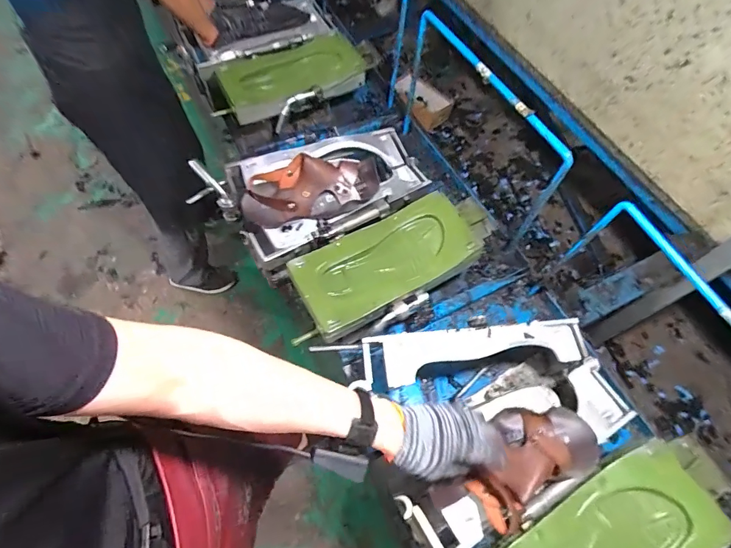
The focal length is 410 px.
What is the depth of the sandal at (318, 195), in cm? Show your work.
Edges: (241, 200), (379, 176)
True span ~ 28.9 cm
Apparent span = sqrt((379 - 241)**2 + (200 - 176)**2) = 140 px
Depth = focal length * true span / apparent span = 410 * 28.9 / 140 = 84.6 cm
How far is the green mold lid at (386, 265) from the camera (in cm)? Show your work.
Edges: (303, 304), (485, 216)
True span ~ 40.8 cm
Apparent span = sqrt((485 - 303)**2 + (304 - 216)**2) = 202 px
Depth = focal length * true span / apparent span = 410 * 40.8 / 202 = 82.8 cm
